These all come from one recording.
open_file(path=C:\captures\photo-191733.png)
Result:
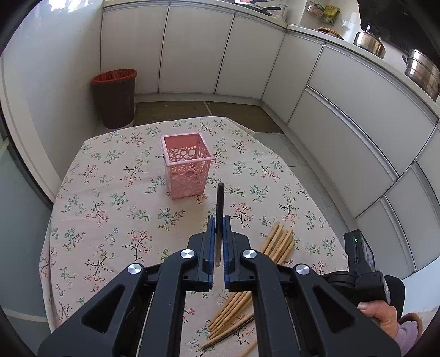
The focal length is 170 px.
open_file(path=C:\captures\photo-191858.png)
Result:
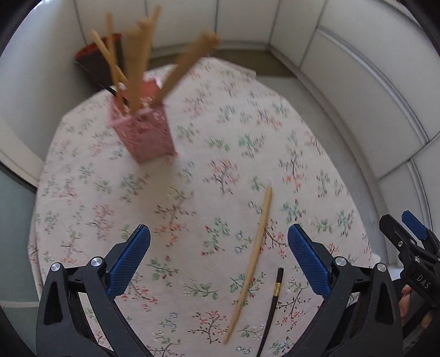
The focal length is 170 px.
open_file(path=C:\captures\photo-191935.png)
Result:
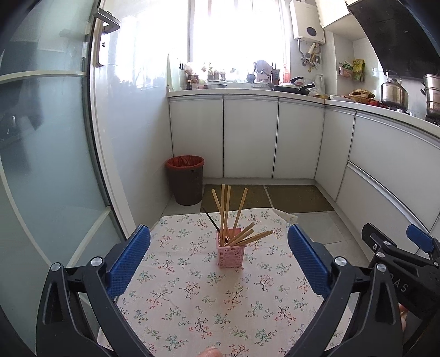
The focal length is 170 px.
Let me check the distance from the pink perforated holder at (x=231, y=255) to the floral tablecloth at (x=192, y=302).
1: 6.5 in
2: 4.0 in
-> 1
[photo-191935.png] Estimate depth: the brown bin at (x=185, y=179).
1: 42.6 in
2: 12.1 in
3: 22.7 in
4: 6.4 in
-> 1
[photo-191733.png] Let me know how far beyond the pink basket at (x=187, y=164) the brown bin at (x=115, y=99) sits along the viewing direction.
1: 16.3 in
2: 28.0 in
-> 1
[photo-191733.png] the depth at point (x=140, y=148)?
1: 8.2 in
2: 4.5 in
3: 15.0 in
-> 3
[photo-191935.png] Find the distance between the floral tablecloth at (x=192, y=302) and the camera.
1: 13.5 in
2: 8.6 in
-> 1
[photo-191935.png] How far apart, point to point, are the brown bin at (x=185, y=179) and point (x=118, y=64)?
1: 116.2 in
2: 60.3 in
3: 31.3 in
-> 3
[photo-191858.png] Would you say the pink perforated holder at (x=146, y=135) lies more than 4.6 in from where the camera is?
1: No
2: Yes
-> 2
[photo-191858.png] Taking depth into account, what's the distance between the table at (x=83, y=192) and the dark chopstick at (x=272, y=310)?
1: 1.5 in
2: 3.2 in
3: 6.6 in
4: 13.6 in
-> 4
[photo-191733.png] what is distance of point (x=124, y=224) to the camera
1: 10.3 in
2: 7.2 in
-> 1
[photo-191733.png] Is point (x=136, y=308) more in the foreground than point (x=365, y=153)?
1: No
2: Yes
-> 2
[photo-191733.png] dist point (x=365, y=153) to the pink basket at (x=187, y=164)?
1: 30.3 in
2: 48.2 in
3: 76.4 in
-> 1
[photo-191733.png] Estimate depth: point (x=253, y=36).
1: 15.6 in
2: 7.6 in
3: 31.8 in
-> 3
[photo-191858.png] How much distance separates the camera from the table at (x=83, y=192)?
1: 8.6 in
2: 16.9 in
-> 1
